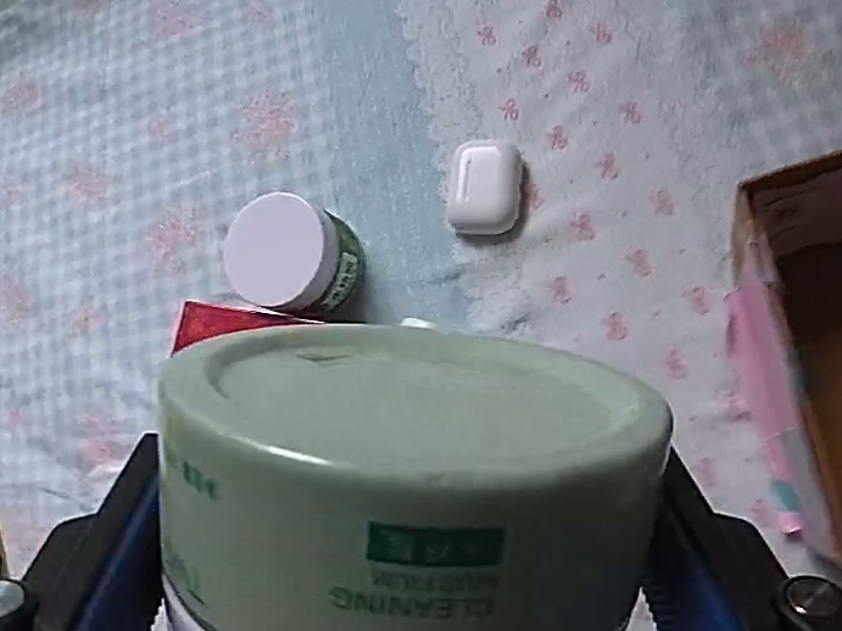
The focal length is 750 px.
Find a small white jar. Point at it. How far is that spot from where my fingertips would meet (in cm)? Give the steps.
Where the fingertips would meet: pixel (405, 462), depth ≈ 12.9 cm
Small white jar: pixel (291, 256), depth ≈ 43.0 cm
Ahead = object depth - fingertip depth = 43.0 - 12.9 = 30.1 cm
Right of the fingertips ≈ -6.3 cm
Down from the fingertips ≈ -3.7 cm
Distance = √(ahead² + right² + down²) = √(30.1² + (-6.3)² + (-3.7)²) = 31.0 cm
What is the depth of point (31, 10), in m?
0.671
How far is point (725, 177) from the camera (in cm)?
40.4
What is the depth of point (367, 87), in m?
0.510
